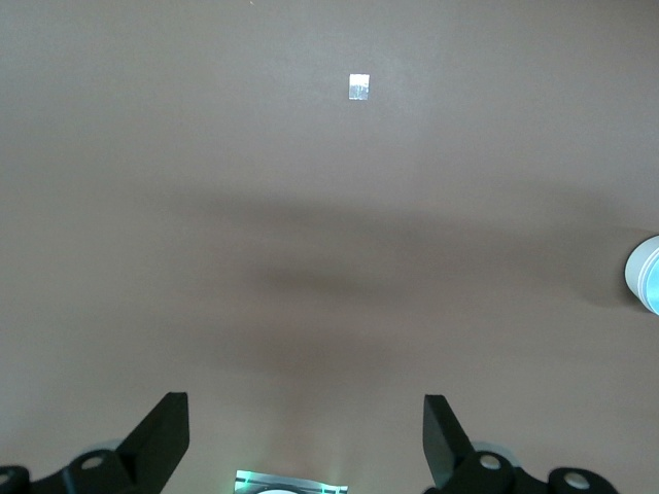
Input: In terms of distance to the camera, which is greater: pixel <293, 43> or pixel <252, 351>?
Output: pixel <252, 351>
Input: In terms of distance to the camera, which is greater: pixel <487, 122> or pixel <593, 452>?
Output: pixel <593, 452>
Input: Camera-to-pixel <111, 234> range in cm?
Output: 57.5
